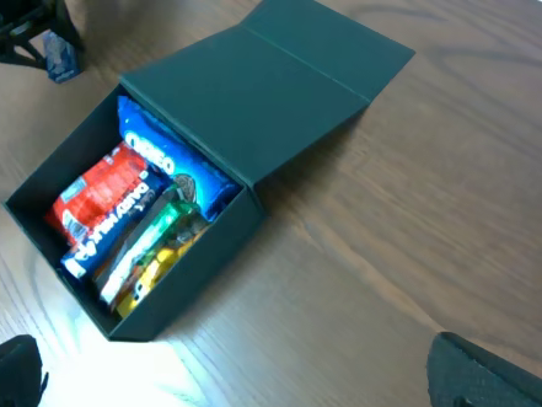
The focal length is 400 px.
Pointing the fingers straight at the box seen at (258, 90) calls for a shift of 1.2 inches right and 0.8 inches up.
Compared with the fingertips, the blue Oreo pack seen at (209, 189) sits off to the side by 0.7 inches left.
The z-distance from the camera to the box is 16.7 inches.
